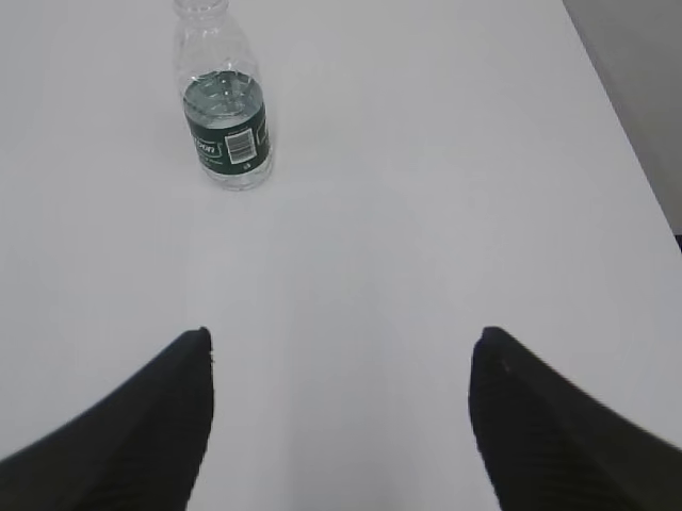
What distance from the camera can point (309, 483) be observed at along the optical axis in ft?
1.034

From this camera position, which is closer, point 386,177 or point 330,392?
point 330,392

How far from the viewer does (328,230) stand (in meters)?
0.418

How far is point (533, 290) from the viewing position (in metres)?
0.390

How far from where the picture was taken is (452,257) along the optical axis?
0.406m

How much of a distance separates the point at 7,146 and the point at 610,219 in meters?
0.514

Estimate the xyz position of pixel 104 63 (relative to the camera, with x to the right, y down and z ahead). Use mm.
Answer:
(-236, -172, 522)

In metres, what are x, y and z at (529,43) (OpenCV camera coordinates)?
(0.195, -0.204, 0.554)

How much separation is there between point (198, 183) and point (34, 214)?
0.129 meters

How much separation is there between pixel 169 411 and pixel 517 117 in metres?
0.467

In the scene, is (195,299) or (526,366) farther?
(195,299)

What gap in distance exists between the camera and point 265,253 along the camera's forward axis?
1.332 ft

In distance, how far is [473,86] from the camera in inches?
20.28

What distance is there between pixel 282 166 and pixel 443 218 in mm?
146

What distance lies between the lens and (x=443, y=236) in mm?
416

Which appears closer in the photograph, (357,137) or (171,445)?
(171,445)

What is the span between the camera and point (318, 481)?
0.316m

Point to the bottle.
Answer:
(225,101)
